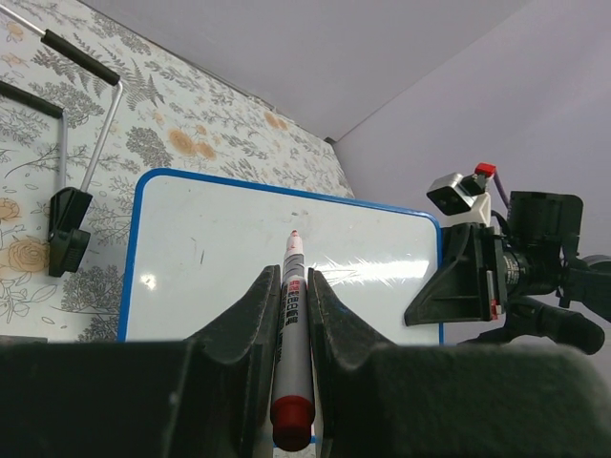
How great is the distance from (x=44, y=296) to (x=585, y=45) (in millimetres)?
926

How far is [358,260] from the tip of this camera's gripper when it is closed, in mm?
201

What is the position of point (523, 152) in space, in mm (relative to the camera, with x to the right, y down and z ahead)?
(450, -160, 739)

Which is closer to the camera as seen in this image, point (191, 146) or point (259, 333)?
point (259, 333)

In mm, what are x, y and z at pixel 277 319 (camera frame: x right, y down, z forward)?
(-6, 26, 113)

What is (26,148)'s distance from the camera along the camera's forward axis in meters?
0.308

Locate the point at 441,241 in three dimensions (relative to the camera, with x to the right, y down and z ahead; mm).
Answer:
(152, 10, 396)

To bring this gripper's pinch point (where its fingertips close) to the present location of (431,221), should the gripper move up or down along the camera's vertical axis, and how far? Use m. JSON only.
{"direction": "up", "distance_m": 0.029}

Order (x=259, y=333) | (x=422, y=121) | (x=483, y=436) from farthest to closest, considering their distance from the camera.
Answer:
(x=422, y=121), (x=259, y=333), (x=483, y=436)

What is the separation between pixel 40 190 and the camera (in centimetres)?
29.9

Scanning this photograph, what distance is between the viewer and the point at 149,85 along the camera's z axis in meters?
0.481

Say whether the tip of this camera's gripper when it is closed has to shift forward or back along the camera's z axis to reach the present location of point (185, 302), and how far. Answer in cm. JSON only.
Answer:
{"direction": "forward", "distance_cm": 12.4}

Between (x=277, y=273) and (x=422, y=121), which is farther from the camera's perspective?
(x=422, y=121)

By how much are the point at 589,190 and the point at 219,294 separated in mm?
715

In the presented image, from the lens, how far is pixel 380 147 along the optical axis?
923 mm

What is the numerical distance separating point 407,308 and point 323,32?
537 millimetres

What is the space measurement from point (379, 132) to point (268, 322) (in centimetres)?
90.3

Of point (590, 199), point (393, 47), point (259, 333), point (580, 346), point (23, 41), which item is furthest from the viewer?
point (393, 47)

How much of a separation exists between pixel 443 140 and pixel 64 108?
0.732m

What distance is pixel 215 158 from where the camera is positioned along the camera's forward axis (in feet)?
1.691

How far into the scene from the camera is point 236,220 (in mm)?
296

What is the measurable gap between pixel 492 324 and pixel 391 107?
1.812ft

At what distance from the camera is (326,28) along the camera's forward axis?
663mm

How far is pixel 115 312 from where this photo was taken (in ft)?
0.980

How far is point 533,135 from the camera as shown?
731mm

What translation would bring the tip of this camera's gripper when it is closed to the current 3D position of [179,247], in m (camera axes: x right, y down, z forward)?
(-0.086, -0.007, 0.126)

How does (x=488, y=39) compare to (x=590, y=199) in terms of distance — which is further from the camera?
(x=488, y=39)
